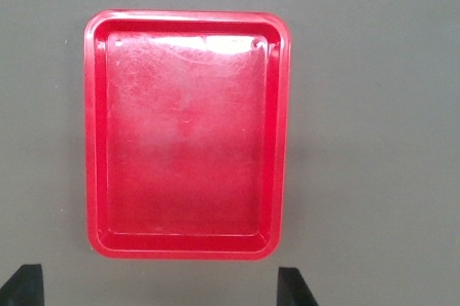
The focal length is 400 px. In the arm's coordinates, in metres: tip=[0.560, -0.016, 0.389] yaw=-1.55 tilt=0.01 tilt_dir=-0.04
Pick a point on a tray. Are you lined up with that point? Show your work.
Tray: at (185, 136)
Where the gripper would land: (180, 143)
Gap right in the image ≈ 0.007 m
Gap up in the image ≈ 0.010 m
Image right, in the arm's axes = (cos(yaw), sin(yaw)) = (cos(-1.55), sin(-1.55)) = (0.021, -1.000)
Image up, in the arm's axes = (-sin(yaw), cos(yaw)) = (1.000, 0.021)
Move = gap right × image right + gap up × image up = 0.007 × (0.021, -1.000) + 0.010 × (1.000, 0.021) = (0.010, -0.007) m
Target = tip + move = (0.560, -0.016) + (0.010, -0.007) = (0.570, -0.023) m
Length of the move = √(0.010² + (-0.007)²) = 0.012 m
Lined up (within 0.02 m)? 0.012 < 0.02, so yes
